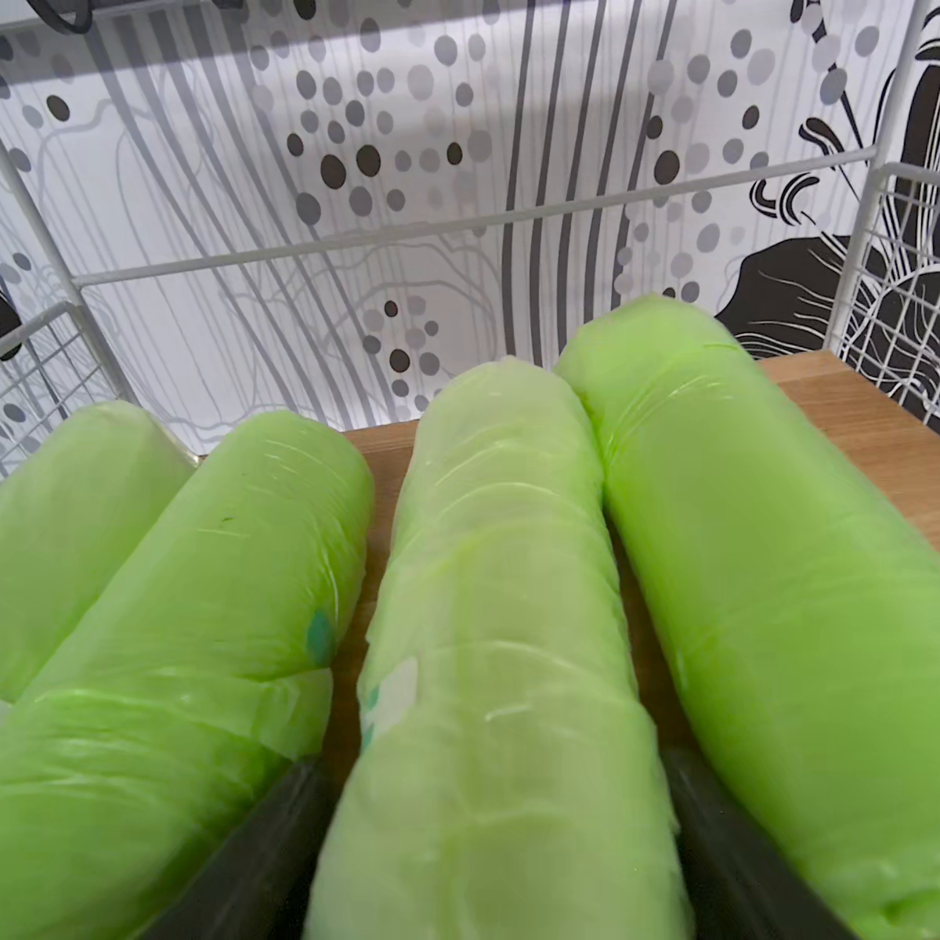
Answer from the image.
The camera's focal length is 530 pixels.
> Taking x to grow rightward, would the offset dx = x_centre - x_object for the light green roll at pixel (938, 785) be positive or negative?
negative
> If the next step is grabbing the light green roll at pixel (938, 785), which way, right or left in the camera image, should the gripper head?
right
